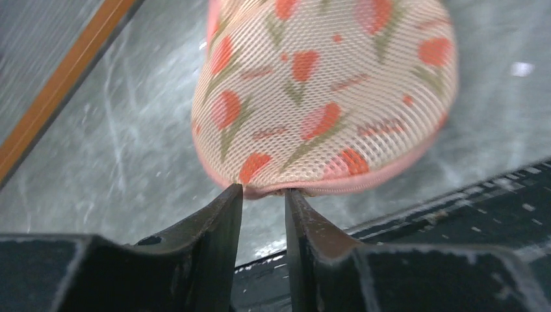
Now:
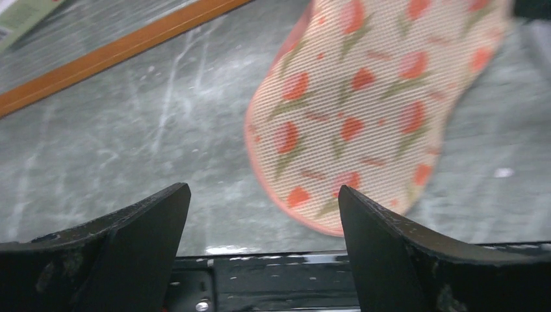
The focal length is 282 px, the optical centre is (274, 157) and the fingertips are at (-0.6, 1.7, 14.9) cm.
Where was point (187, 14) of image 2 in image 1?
[88, 36]
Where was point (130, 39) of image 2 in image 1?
[51, 86]
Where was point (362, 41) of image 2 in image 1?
out of view
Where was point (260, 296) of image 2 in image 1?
[278, 302]
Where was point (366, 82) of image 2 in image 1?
[291, 4]
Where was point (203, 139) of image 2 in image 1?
[161, 159]
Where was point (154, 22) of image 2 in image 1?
[64, 59]
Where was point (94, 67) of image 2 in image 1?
[31, 129]
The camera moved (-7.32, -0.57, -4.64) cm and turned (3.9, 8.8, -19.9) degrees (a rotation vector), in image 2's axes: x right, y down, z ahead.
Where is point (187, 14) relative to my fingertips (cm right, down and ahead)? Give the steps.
In image 1: (88, 36)
Lens distortion: small
With the camera's turn undone = (88, 36) rotated by (-3.9, -8.8, 19.9) degrees = (84, -21)
Disparity in x = 84 - 187 = -103 px
Pixels from centre = 84 - 274 = -190 px
Depth = (focal length × move right - pixels from centre × move ahead) / disparity = (282 × (-7.32) - (-190) × (-4.64)) / (-103) = (-2064.24 - 881.6) / (-103) = -2945.84 / (-103) = 28.6 cm
Right of the camera ≈ -8.9 cm
Down from the camera ≈ -14.7 cm
From the fingertips = (right, down, depth) - fingertips = (-8.9, -14.7, 28.6) - (-0.6, 1.7, 14.9) = (-8.3, -16.4, 13.7) cm
Between the fingers? no
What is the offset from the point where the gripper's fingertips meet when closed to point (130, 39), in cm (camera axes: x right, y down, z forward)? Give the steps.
In image 1: (51, 86)
Lens distortion: small
With the camera's turn undone = (51, 86) rotated by (-3.9, -8.8, 19.9) degrees = (20, 10)
Disparity in x = 20 - 130 = -110 px
Pixels from centre = 20 - 274 = -254 px
Depth = (focal length × move right - pixels from centre × move ahead) / disparity = (282 × (-7.32) - (-254) × (-4.64)) / (-110) = (-2064.24 - 1178.56) / (-110) = -3242.8 / (-110) = 29.5 cm
Right of the camera ≈ -15.3 cm
Down from the camera ≈ -12.5 cm
From the fingertips = (right, down, depth) - fingertips = (-15.3, -12.5, 29.5) - (-0.6, 1.7, 14.9) = (-14.7, -14.2, 14.6) cm
Between the fingers? no
